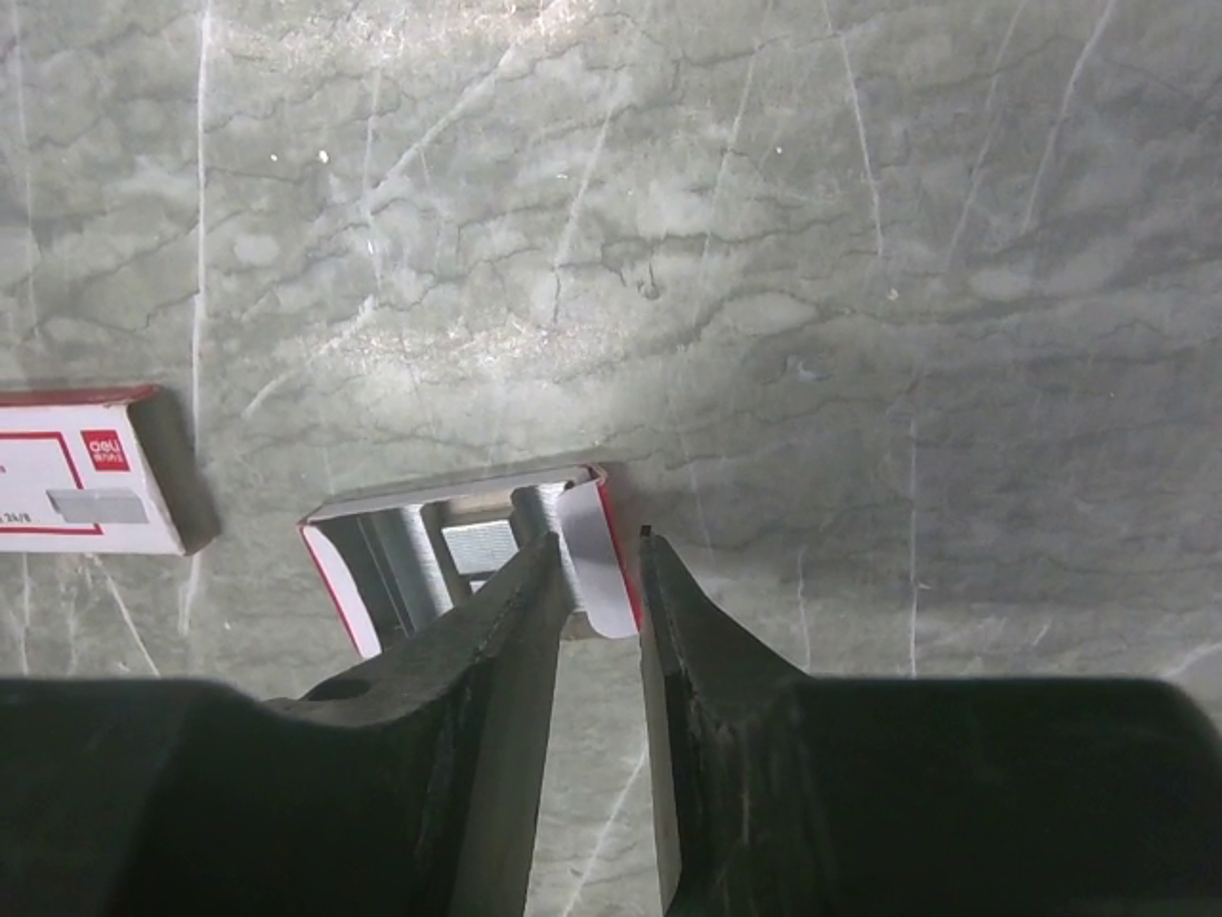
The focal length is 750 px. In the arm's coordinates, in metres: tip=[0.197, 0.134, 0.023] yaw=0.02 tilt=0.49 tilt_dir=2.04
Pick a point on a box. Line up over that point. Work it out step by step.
Box: pixel (100, 478)
Where the gripper would land: (605, 533)
Gap right in the image ≈ -0.119 m
Gap up in the image ≈ 0.003 m
Image right, in the arm's axes = (cos(yaw), sin(yaw)) = (cos(0.02), sin(0.02)) = (1.000, 0.020)
Image up, in the arm's axes = (-sin(yaw), cos(yaw)) = (-0.020, 1.000)
Move = gap right × image right + gap up × image up = -0.119 × (1.000, 0.020) + 0.003 × (-0.020, 1.000) = (-0.119, 0.001) m
Goal = tip + move = (0.197, 0.134) + (-0.119, 0.001) = (0.078, 0.135) m
Distance to move = √((-0.119)² + 0.001²) = 0.119 m
Lined up before the move (within 0.02 m)? 0.119 ≥ 0.02, so no
